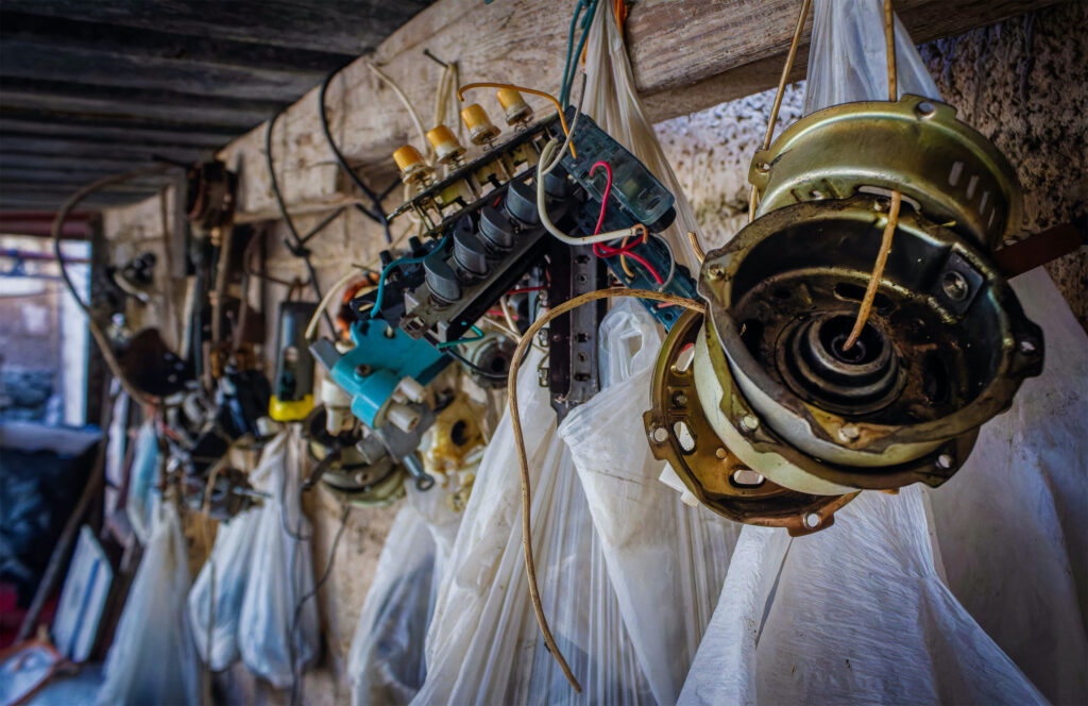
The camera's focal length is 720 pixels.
Input: How big is the hanging plastic bag located at (279, 574) along its longest side? Roughly is fine.
Output: 368 millimeters.
Input: How wide do my fingers need to spread to hold the teal painted metal part? Roughly is fine.
Output: 68 millimeters.
Input: Could you estimate how far the hanging plastic bag located at (279, 574) is from the camera? Roughly is fine.
Output: 1035 millimeters.
